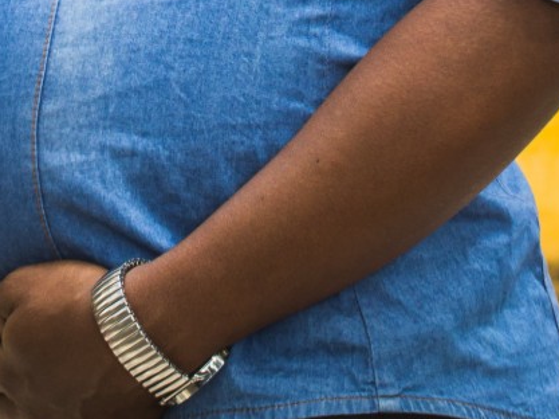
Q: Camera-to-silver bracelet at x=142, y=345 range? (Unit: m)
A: Along the camera's viewing axis, the silver bracelet at x=142, y=345 is 1.17 m out.
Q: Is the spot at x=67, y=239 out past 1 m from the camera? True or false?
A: True
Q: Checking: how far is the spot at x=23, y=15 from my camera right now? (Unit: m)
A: Along the camera's viewing axis, the spot at x=23, y=15 is 1.25 m out.
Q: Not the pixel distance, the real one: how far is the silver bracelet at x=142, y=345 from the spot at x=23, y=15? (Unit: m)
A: As the crow flies, the silver bracelet at x=142, y=345 to the spot at x=23, y=15 is 0.22 m.
